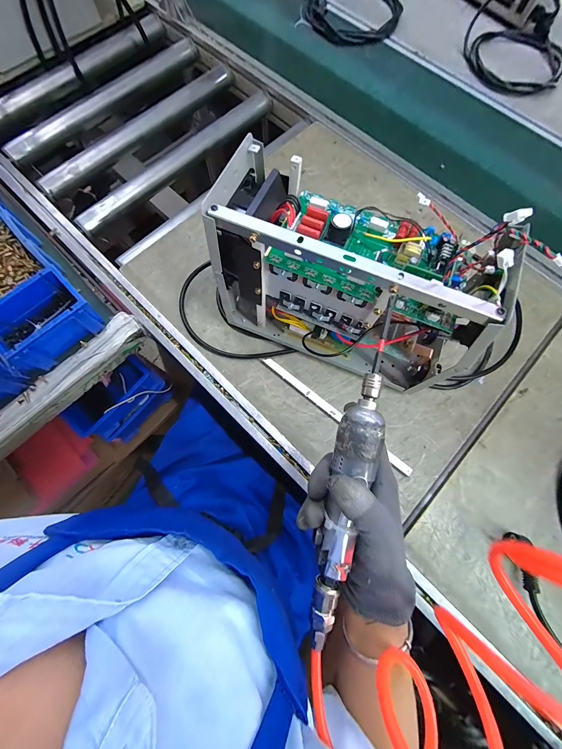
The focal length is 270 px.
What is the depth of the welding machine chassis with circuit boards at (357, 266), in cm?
39.9
